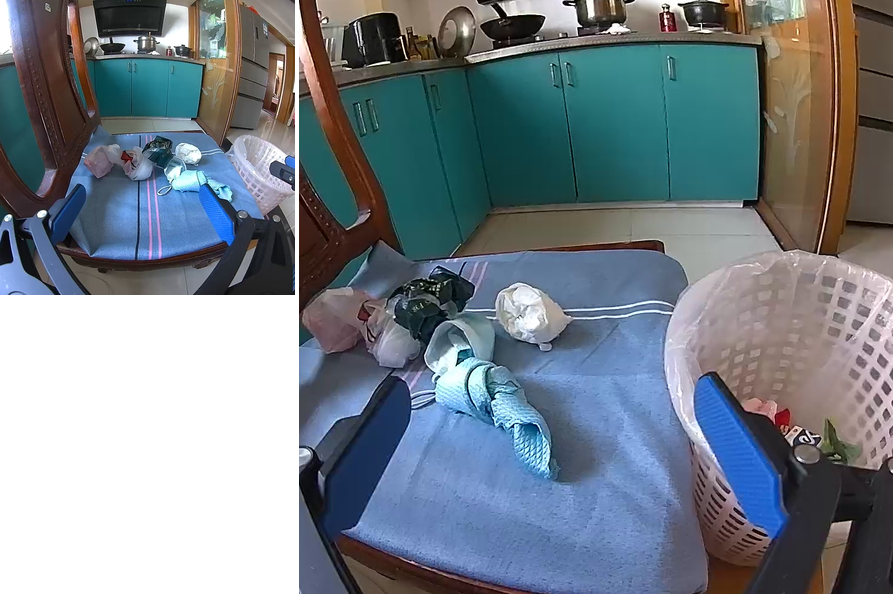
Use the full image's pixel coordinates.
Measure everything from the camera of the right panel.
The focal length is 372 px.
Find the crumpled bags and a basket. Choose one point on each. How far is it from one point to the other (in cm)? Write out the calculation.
Crumpled bags: at (528, 313), depth ≈ 33.0 cm
Basket: at (862, 320), depth ≈ 28.5 cm
Difference in the image plane ≈ 34.3 cm
Depth difference = 33.0 - 28.5 = 4.5 cm
Total distance = √(difference in the image plane² + depth difference²) = √(34.3² + 4.5²) = 34.6 cm
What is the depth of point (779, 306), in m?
0.33
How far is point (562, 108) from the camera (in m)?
1.47
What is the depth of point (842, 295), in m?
0.30
